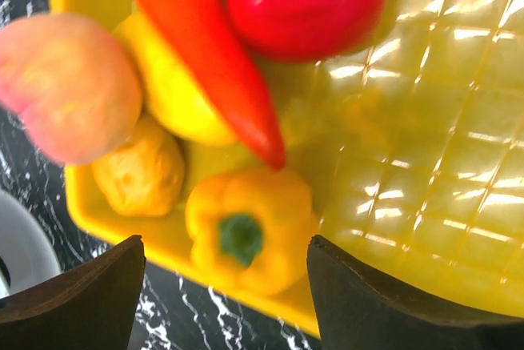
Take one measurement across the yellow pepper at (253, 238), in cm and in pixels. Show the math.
True size: about 6.9 cm
Edge pixels: (244, 170), (261, 296)
Size in the image = sqrt((261 - 244)^2 + (296 - 170)^2) = 127 px
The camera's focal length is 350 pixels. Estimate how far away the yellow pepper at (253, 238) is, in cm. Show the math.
Distance = focal length * true size / size in the image = 350 * 6.9 / 127 = 19.0 cm
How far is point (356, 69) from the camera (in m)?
0.200
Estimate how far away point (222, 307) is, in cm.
32.5
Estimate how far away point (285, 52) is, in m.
0.157
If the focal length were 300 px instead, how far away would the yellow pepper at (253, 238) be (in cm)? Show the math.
Distance = focal length * true size / size in the image = 300 * 6.9 / 127 = 16.3 cm
